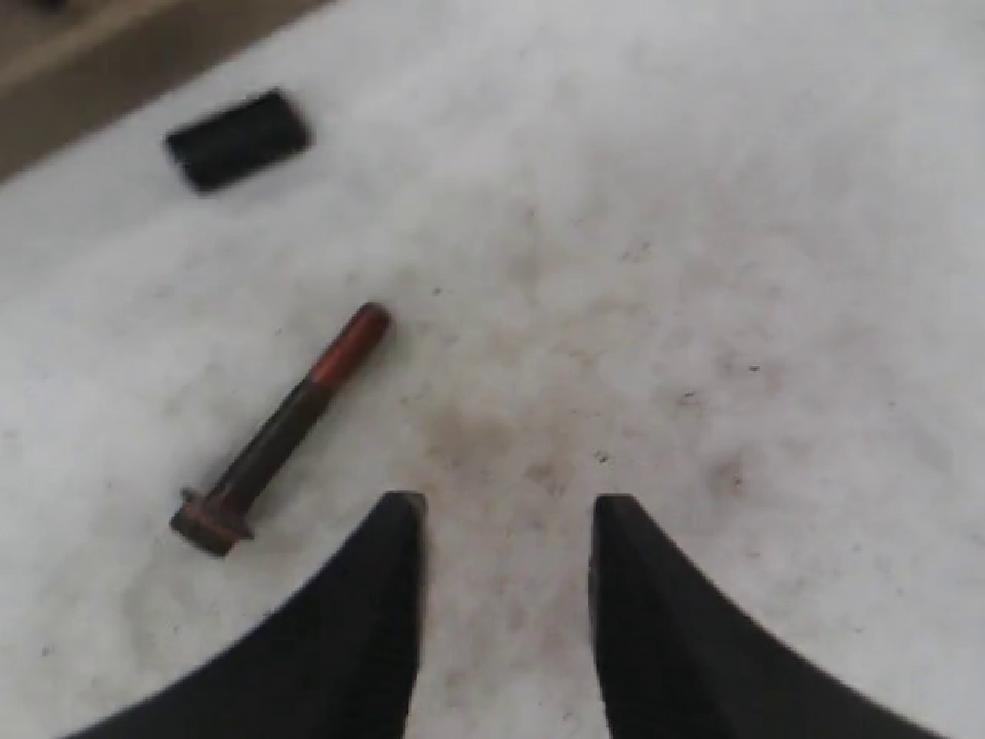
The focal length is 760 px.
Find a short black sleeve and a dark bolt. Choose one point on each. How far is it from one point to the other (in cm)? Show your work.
Short black sleeve: pixel (239, 139), depth ≈ 20.3 cm
Dark bolt: pixel (285, 433), depth ≈ 19.3 cm
Gap in the image plane ≈ 7.8 cm
Depth gap = 20.3 - 19.3 = 1.0 cm
Distance = √(gap in the image plane² + depth gap²) = √(7.8² + 1.0²) = 7.9 cm
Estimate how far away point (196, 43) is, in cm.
19.6
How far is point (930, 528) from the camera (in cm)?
23.5
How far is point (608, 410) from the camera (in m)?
0.223
